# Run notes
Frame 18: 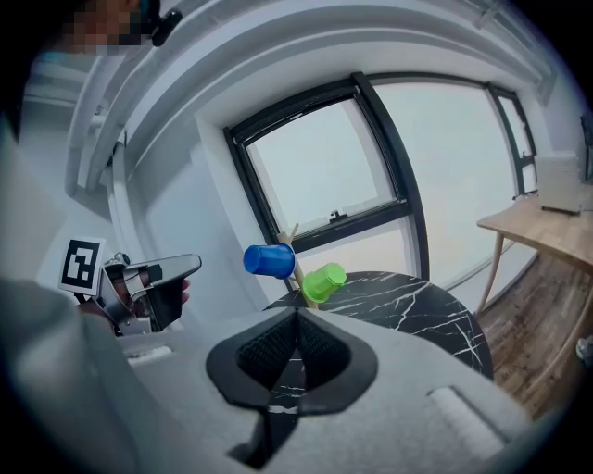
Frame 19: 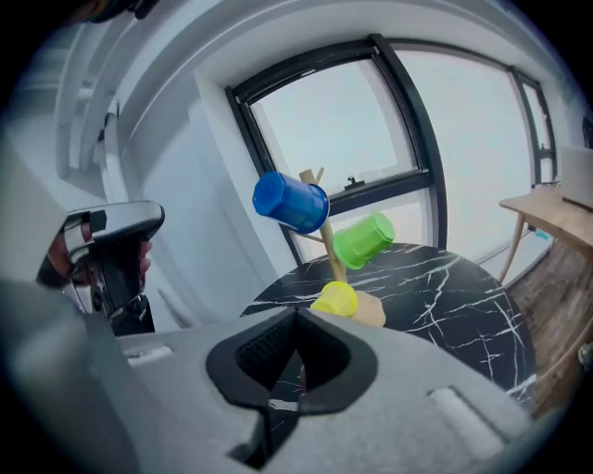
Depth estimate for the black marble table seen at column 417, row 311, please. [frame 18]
29.9 cm.
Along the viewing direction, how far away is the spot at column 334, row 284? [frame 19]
23.1 cm.
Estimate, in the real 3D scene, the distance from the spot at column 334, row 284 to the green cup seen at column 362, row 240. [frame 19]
9.5 cm.
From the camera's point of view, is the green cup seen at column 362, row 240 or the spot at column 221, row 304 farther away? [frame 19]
The spot at column 221, row 304.
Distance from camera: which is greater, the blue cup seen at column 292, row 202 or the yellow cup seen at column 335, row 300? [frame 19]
The yellow cup.
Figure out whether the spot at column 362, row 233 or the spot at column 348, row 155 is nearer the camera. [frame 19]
The spot at column 362, row 233.
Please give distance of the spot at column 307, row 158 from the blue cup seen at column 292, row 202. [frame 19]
73.9 cm.
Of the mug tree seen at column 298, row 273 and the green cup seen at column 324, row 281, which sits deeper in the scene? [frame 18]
The mug tree.
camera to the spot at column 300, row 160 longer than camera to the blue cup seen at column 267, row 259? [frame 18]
Yep.
